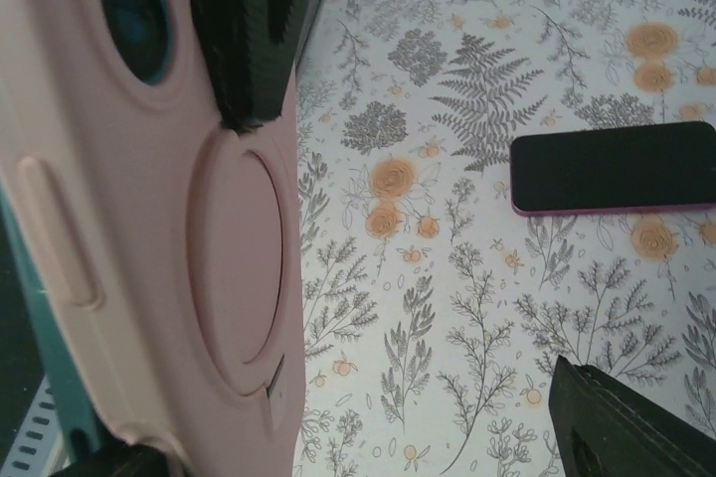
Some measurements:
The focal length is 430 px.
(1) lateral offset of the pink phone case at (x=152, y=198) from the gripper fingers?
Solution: 34 mm left.
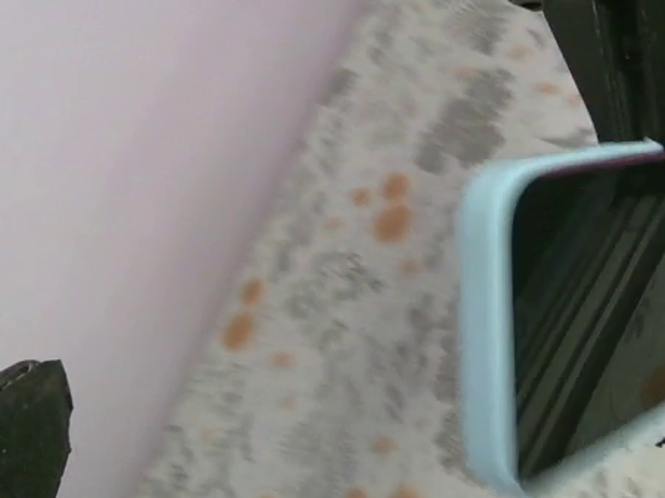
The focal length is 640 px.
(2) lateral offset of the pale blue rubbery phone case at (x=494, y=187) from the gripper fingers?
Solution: 25 mm right.
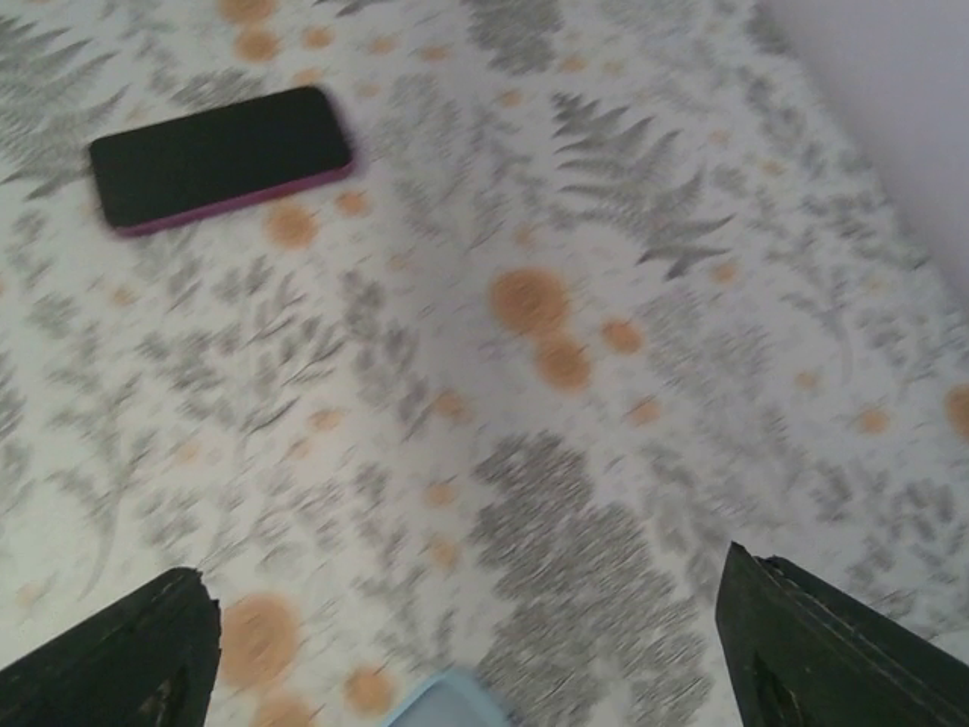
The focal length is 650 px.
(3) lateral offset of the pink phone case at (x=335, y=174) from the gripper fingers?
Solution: 90 mm left.
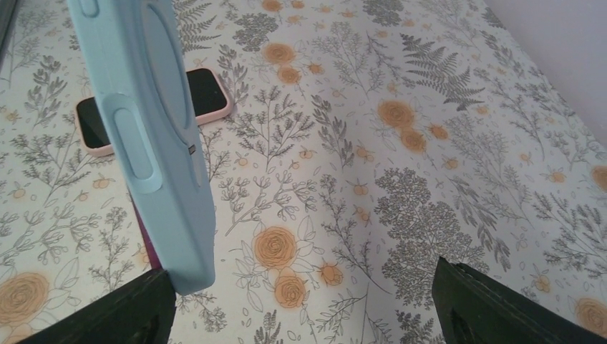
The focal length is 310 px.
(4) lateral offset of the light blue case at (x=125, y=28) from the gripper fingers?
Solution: 49 mm left.
